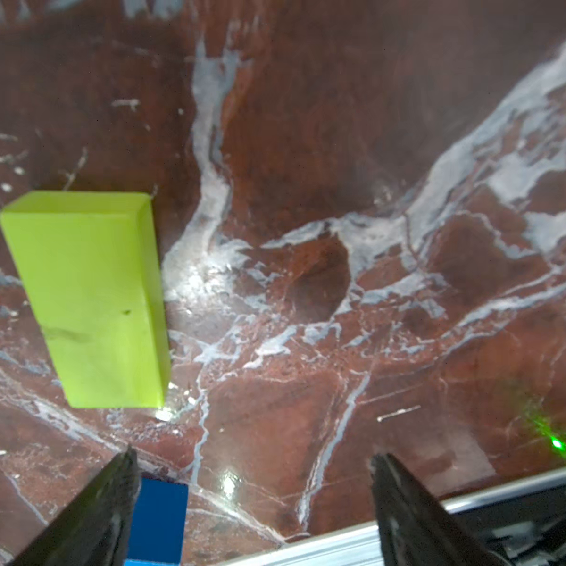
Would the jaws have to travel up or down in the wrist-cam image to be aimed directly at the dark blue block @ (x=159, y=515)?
down
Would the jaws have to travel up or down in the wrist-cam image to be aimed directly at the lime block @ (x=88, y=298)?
up
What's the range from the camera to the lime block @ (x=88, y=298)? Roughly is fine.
3 inches
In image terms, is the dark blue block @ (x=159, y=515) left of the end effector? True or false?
true
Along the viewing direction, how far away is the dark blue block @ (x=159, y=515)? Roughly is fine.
5 inches
